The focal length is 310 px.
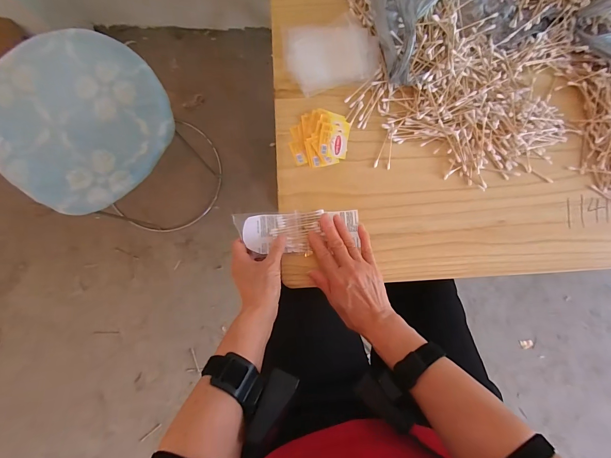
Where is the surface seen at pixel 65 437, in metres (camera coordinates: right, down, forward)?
(-0.647, 0.562, 0.843)

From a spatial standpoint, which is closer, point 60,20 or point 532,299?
point 60,20

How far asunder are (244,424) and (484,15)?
0.615m

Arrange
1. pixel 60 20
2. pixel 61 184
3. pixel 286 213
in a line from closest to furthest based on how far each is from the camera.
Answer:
pixel 286 213, pixel 61 184, pixel 60 20

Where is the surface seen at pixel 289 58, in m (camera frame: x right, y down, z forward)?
(-0.024, -0.251, 0.460)

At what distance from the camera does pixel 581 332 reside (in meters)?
0.959

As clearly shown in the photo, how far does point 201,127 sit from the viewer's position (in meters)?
0.914

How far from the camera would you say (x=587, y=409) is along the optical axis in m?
0.936

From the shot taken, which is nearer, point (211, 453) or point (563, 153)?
point (211, 453)

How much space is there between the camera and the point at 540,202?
1.578ft

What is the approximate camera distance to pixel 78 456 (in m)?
0.852

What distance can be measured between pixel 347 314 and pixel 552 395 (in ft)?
3.119

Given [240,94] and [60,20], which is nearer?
[60,20]

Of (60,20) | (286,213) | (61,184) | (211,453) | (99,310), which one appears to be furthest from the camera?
(99,310)

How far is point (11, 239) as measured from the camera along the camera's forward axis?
33.53 inches

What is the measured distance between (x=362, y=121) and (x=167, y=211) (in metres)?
0.675

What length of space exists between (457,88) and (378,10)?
0.164 metres

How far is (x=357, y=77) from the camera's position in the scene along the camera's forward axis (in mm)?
458

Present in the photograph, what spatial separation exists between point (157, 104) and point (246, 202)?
45.2 centimetres

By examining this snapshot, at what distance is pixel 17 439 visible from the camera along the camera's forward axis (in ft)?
2.834

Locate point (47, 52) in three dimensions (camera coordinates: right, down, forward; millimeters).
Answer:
(-416, -284, 503)

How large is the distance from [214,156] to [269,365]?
65.8 cm

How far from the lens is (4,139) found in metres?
0.494
